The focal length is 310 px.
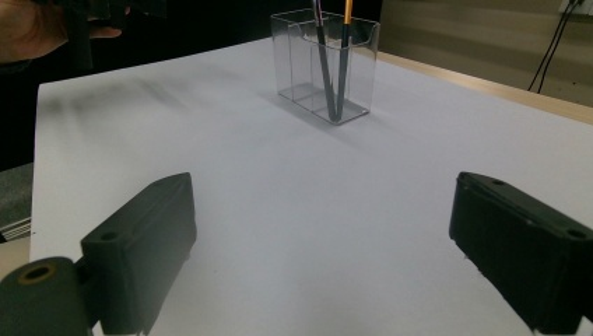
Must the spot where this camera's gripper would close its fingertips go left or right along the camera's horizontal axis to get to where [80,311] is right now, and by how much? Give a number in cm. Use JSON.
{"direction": "left", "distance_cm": 4.7}

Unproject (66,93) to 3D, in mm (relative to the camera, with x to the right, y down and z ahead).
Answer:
(-363, -118, 477)

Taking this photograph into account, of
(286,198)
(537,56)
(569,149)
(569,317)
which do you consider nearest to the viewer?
(569,317)

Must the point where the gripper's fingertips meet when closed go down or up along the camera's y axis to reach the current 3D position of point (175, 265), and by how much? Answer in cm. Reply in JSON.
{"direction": "down", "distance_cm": 2.0}

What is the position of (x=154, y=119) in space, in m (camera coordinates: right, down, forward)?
(-0.178, -0.060, 0.382)

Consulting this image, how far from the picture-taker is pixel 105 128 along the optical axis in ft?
1.219

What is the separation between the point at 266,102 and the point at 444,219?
26.2 centimetres

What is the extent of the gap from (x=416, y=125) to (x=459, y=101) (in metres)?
0.089

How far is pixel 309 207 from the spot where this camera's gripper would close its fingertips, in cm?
13.2

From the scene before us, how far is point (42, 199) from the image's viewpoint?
26.9 cm

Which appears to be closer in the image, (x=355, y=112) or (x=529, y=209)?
(x=529, y=209)

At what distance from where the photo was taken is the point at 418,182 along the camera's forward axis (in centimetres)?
25.8

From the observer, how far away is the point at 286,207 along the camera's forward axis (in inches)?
9.59

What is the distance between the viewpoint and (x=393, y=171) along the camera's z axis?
27.3cm

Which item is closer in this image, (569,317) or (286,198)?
(569,317)

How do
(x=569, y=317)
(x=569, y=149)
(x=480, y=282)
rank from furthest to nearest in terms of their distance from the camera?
(x=569, y=149), (x=480, y=282), (x=569, y=317)

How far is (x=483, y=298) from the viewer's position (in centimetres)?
17.4

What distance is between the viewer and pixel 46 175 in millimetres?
298

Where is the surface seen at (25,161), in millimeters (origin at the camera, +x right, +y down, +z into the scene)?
(-1167, -25, 1304)

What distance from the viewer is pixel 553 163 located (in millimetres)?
270

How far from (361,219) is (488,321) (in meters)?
0.097

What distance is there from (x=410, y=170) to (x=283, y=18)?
0.242 metres

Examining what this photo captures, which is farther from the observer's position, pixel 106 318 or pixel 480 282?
pixel 480 282

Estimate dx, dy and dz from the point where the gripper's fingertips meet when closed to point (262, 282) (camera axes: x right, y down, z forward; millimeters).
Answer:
(-30, 66, 79)

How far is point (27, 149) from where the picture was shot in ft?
4.134

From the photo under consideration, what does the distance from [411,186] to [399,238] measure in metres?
0.059

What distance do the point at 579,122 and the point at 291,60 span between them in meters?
0.321
